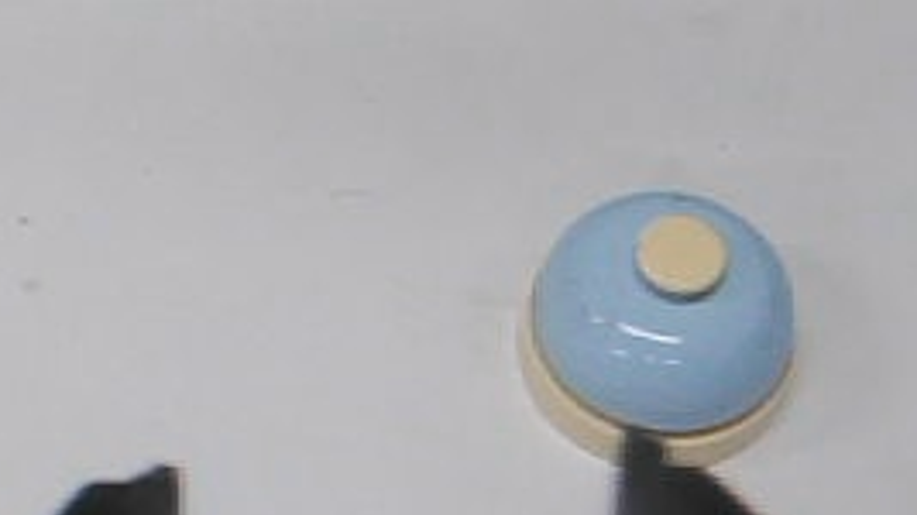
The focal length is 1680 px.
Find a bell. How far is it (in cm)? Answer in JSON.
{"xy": [664, 327], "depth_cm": 36.6}
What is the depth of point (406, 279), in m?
0.413
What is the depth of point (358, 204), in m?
0.425
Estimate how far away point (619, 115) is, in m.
0.445
